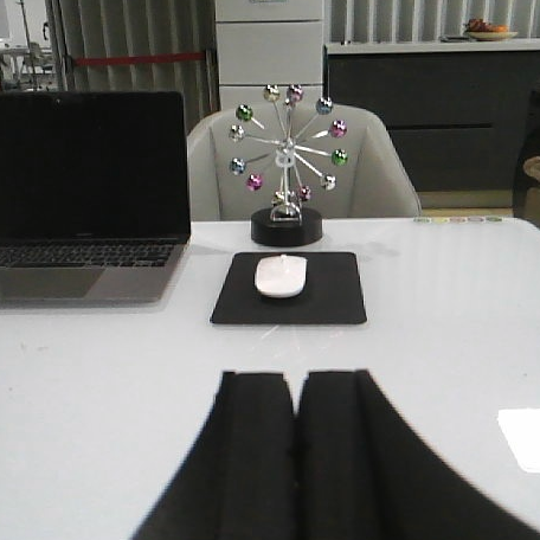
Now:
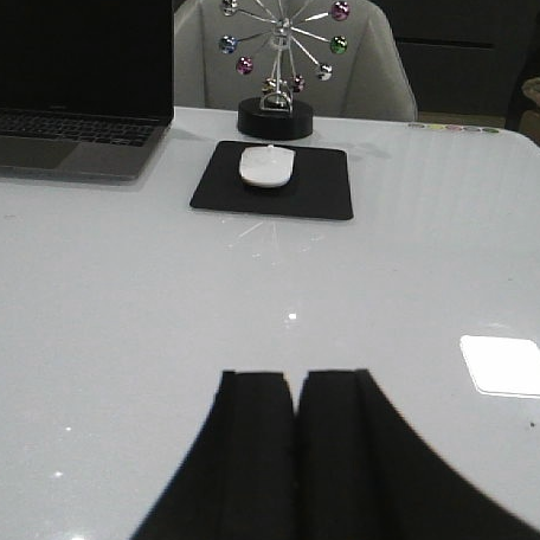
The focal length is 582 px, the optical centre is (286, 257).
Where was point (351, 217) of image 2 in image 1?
[365, 320]
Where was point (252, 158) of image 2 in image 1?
[267, 269]
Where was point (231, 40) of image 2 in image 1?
[240, 162]
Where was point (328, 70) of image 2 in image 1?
[332, 180]
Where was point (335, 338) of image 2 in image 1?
hidden
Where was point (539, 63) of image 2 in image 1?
[537, 141]
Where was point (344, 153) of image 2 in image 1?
[353, 255]
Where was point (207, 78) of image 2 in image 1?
[221, 191]
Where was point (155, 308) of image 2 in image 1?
[183, 432]
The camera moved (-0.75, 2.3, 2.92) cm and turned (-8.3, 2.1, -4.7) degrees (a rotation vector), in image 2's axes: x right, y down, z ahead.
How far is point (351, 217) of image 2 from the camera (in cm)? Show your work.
Same point in image 1: (365, 320)
Lens distortion: small
Without the rotation = (365, 320) rotated by (8.3, -2.1, 4.7) degrees = (341, 241)
Parallax in y = 241 - 217 = 24 px
Pixels from centre = 241 - 257 = -16 px
Depth = (focal length · move down - pixels from centre · move ahead) / parallax = (582 · 2.3 - (-16) · 2.92) / 24 = (1338.6 - (-46.72)) / 24 = 1385.32 / 24 = 57.7 cm
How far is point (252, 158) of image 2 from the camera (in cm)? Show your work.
Same point in image 1: (267, 269)
Lens distortion: small
Without the rotation = (267, 269) rotated by (8.3, -2.1, 4.7) degrees = (248, 182)
Parallax in y = 182 - 158 = 24 px
Pixels from centre = 182 - 257 = -75 px
Depth = (focal length · move down - pixels from centre · move ahead) / parallax = (582 · 2.3 - (-75) · 2.92) / 24 = (1338.6 - (-219)) / 24 = 1557.6 / 24 = 64.9 cm
